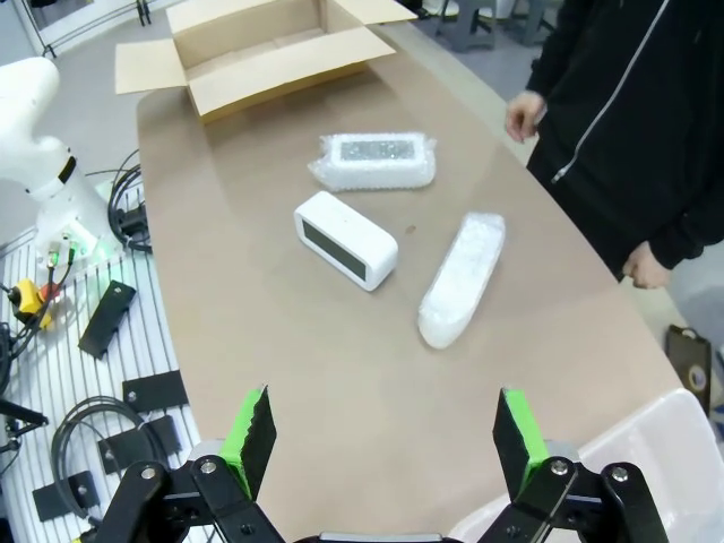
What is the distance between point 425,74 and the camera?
2.492ft

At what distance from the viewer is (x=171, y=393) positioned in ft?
1.934

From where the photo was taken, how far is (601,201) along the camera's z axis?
2.041 ft

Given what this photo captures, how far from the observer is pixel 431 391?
0.458m

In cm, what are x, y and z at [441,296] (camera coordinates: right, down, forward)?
(8.5, 1.7, 43.2)

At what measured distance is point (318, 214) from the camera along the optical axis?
0.497 meters

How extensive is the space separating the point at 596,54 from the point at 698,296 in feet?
5.864

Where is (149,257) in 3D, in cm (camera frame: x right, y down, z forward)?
(-41.4, -4.6, 72.9)

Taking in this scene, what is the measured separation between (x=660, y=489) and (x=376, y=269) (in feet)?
1.555

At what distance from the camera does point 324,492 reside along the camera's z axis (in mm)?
404

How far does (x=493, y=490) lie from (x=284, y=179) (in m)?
0.523

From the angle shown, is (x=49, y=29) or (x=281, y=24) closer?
(x=281, y=24)

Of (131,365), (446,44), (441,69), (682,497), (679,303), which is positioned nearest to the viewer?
(682,497)

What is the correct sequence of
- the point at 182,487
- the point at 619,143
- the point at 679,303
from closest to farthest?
the point at 182,487
the point at 619,143
the point at 679,303

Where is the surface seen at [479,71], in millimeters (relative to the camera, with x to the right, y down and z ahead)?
(726, -1293, 2241)

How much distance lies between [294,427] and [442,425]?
167mm

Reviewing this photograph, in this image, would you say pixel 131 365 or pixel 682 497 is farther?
pixel 131 365

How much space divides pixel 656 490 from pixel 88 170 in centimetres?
265.3

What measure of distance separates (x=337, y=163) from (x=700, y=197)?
58.2 centimetres

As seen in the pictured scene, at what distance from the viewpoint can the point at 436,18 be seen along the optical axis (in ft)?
8.193

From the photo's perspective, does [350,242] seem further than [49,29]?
No

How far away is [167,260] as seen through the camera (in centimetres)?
55.2

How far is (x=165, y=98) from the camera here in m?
0.753
